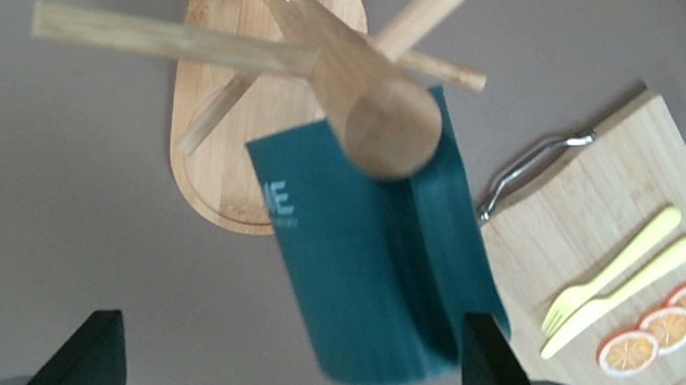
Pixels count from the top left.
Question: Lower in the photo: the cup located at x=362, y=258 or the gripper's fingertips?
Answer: the gripper's fingertips

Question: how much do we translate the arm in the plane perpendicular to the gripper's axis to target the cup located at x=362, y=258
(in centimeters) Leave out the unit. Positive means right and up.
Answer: (+2.0, +2.3)

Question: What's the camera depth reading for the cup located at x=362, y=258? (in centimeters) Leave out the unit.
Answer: 17.1

